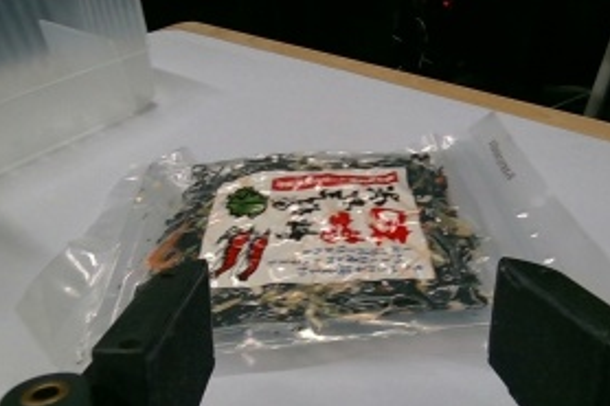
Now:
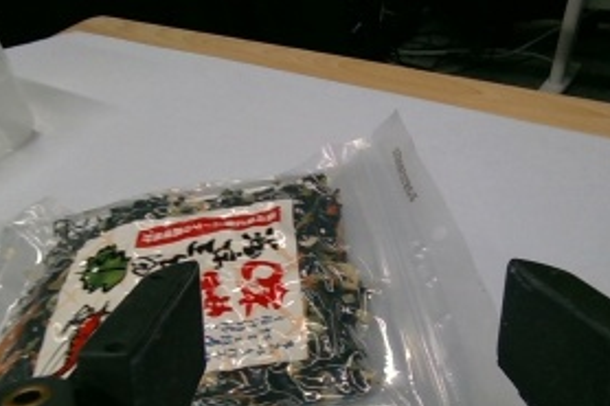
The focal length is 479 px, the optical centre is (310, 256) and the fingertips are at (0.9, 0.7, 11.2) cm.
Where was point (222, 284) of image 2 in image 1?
[354, 221]
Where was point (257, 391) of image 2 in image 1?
[395, 297]
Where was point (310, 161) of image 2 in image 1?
[414, 144]
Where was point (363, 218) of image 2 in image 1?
[466, 188]
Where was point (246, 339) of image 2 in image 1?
[380, 260]
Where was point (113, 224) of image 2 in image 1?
[245, 173]
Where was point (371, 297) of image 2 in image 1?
[481, 242]
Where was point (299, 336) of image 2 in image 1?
[426, 263]
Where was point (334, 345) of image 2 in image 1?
[455, 272]
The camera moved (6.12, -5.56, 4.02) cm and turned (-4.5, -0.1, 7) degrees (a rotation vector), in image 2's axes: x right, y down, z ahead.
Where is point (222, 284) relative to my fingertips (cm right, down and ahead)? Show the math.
Same point in image 1: (354, 221)
Lens distortion: small
With the camera's turn undone = (354, 221) rotated by (4.5, 0.1, -7) degrees = (348, 178)
Parallax in x = 348 − 222 = 126 px
Pixels from centre = 348 − 310 = 38 px
Depth = (focal length × move right − pixels from centre × move ahead) ÷ parallax = (479 × 6.12 − 38 × 4.02) ÷ 126 = (2931.48 − 152.76) ÷ 126 = 2778.72 ÷ 126 = 22.1 cm
Right of the camera = (x − centre x) × depth ÷ focal length = (222 − 310) × 22.1 ÷ 479 = -4.1 cm
Down from the camera = (y − centre y) × depth ÷ focal length = (284 − 256) × 22.1 ÷ 479 = 1.3 cm
From the fingertips = (right, down, depth) − fingertips = (-4.1, 1.3, 22.1) − (0.9, 0.7, 11.2) = (-5.0, 0.6, 10.9) cm
Between the fingers? no
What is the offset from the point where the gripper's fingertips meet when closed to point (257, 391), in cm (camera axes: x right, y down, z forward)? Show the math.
Same point in image 1: (395, 297)
Lens distortion: small
With the camera's turn undone = (395, 297) rotated by (4.5, 0.1, -7) degrees = (398, 249)
Parallax in y = 249 − 391 = -142 px
Pixels from centre = 249 − 256 = -7 px
Depth = (focal length × move down − pixels from centre × move ahead) ÷ parallax = (479 × (-5.56) − (-7) × 4.02) ÷ (-142) = (-2663.24 − (-28.14)) ÷ (-142) = -2635.1 ÷ (-142) = 18.6 cm
Right of the camera = (x − centre x) × depth ÷ focal length = (257 − 310) × 18.6 ÷ 479 = -2.1 cm
Down from the camera = (y − centre y) × depth ÷ focal length = (391 − 256) × 18.6 ÷ 479 = 5.2 cm
From the fingertips = (right, down, depth) − fingertips = (-2.1, 5.2, 18.6) − (0.9, 0.7, 11.2) = (-3.0, 4.5, 7.4) cm
Between the fingers? no
